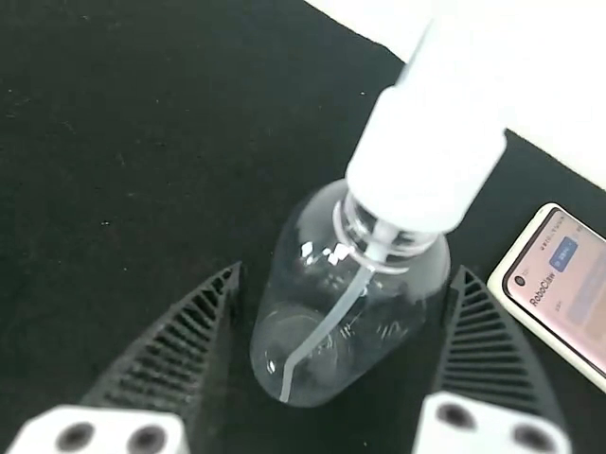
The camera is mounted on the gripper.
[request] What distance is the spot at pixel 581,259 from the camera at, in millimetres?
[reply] 219 millimetres
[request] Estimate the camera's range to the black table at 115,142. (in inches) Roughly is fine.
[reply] 8 inches
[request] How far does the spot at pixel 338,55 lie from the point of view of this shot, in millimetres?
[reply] 293 millimetres
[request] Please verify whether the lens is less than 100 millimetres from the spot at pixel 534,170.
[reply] No
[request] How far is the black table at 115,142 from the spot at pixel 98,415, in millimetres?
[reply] 162 millimetres
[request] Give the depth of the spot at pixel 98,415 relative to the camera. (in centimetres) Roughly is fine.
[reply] 8 centimetres
